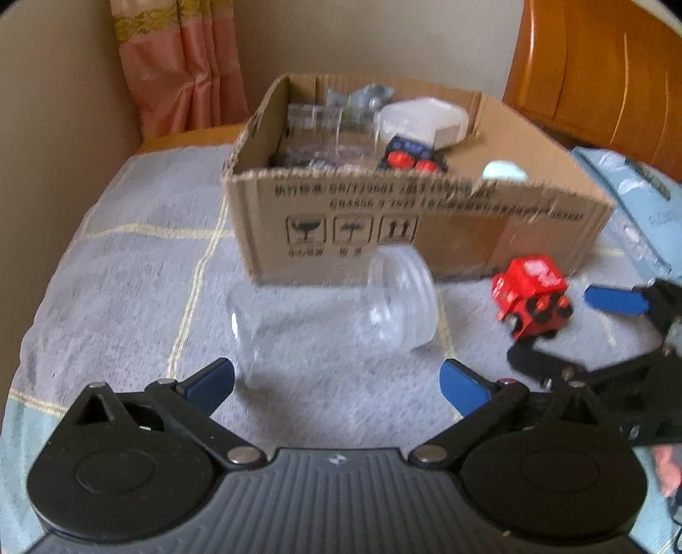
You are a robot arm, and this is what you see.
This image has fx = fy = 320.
the dark blue toy at [409, 156] z distance from camera:
21.9 centimetres
viewer distance to the pink curtain at [175, 64]:
42.1 centimetres
the spot at pixel [199, 54] camera range:
42.4 centimetres
camera range to the cardboard box at [469, 239]:
17.3 centimetres
depth of the spot at pixel [448, 300]:
19.3 centimetres
lens-to-spot at pixel [265, 202] distance:
14.6 centimetres
the spot at pixel [256, 360] depth estimate:
16.3 centimetres
camera range to the spot at pixel [442, 145]:
29.0 centimetres
